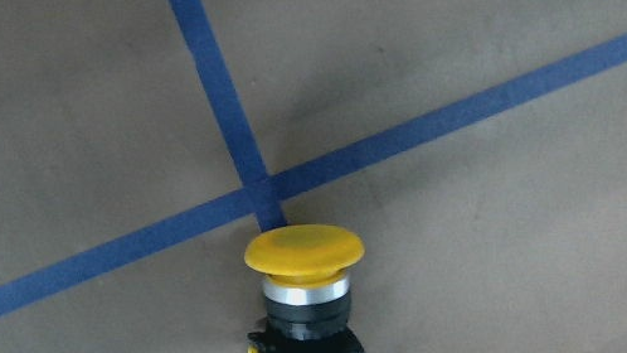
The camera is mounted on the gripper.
length of the yellow-capped button located at (299, 255): 3.7 cm
depth reading for the yellow-capped button located at (299, 255): 18.3 cm
